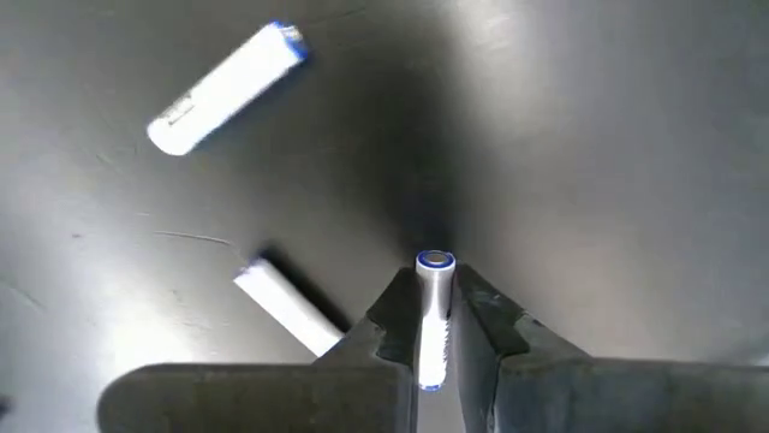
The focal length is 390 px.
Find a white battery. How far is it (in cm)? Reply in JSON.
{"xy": [273, 52], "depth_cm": 9.8}
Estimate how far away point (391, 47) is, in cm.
9.9
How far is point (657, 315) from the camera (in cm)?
13.0
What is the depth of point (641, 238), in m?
0.119
